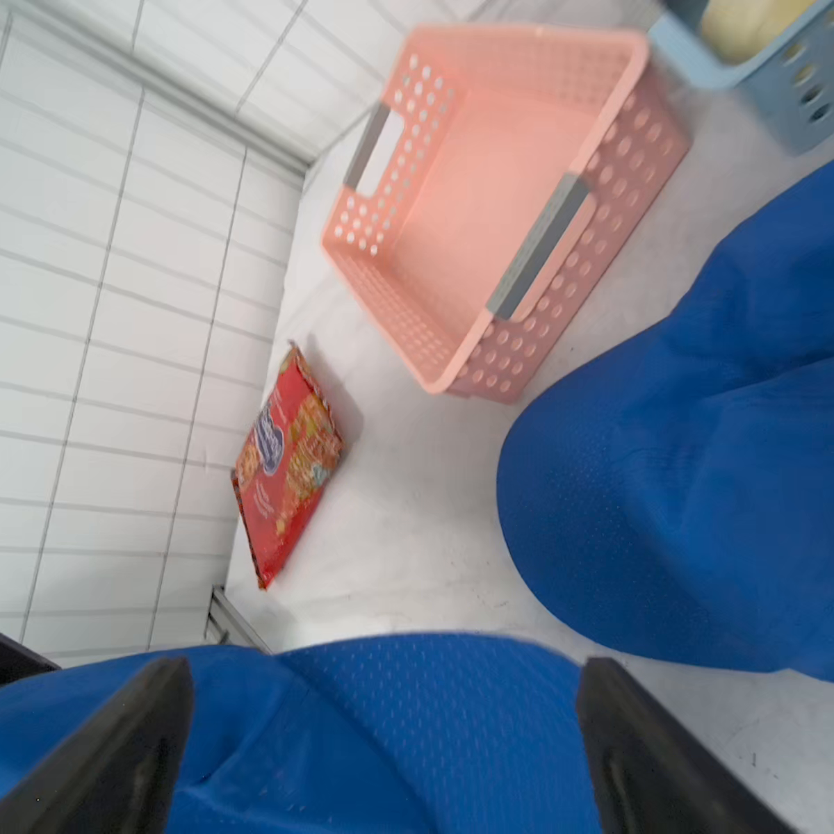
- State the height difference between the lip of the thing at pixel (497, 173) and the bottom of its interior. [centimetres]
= 8.3
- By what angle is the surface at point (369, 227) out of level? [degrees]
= 84
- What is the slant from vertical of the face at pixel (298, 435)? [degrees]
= 82
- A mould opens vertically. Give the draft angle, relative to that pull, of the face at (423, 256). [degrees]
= 90
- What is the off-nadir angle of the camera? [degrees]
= 51
